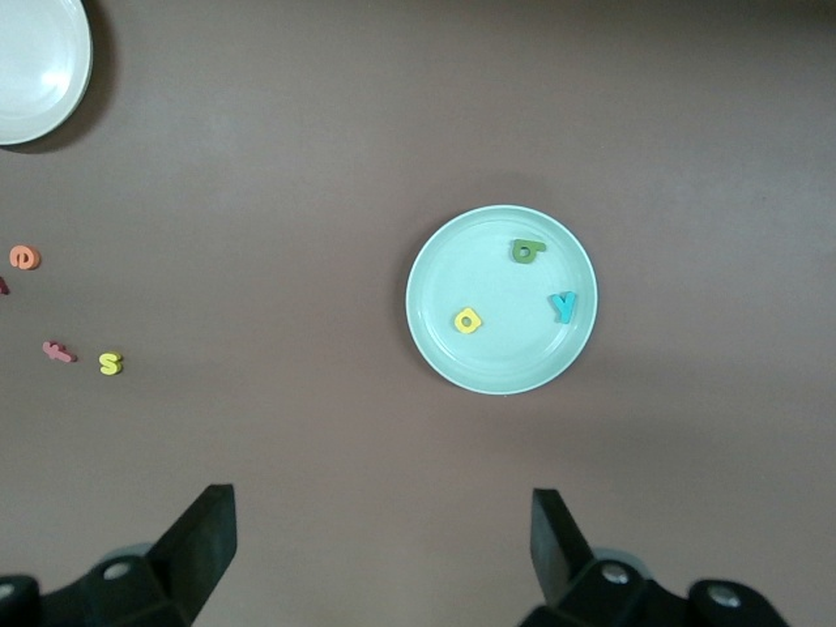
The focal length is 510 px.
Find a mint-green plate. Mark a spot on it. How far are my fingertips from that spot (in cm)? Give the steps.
Where the fingertips would meet: at (388, 499), depth ~ 16.4 cm
Mint-green plate: at (520, 346), depth ~ 55.1 cm
Ahead = object depth - fingertip depth = 55.1 - 16.4 = 38.7 cm
Right of the fingertips ~ 11.9 cm
Down from the fingertips ~ -2.6 cm
Straight-line distance = sqrt(ahead**2 + right**2 + down**2) = sqrt(38.7**2 + 11.9**2 + (-2.6)**2) = 40.6 cm
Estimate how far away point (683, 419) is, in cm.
56.8
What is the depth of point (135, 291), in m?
0.553
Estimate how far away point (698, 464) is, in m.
0.576
